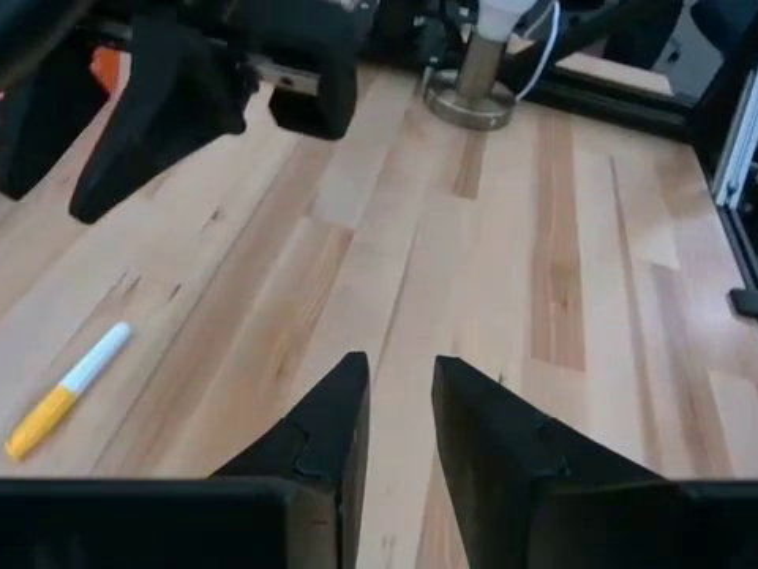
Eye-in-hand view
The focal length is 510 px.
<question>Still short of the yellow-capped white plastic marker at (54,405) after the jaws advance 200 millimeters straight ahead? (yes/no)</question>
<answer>no</answer>
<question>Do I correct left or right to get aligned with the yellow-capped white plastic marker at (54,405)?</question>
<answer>left</answer>
